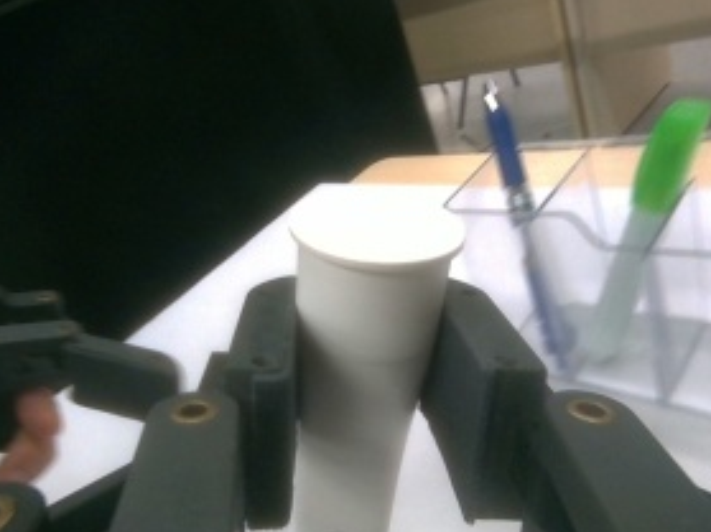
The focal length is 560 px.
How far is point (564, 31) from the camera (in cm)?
153.6
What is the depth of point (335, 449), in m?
0.087
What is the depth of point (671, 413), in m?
0.238
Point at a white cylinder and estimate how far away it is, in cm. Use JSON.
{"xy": [378, 238], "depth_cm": 7.9}
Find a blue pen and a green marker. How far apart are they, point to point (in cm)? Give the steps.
Blue pen: pixel (559, 337), depth ≈ 25.8 cm
Green marker: pixel (676, 138), depth ≈ 20.2 cm
Gap across the image ≈ 8.1 cm
Depth gap = 25.8 - 20.2 = 5.6 cm
Total distance = sqrt(gap across the image^2 + depth gap^2) = sqrt(8.1^2 + 5.6^2) = 9.8 cm
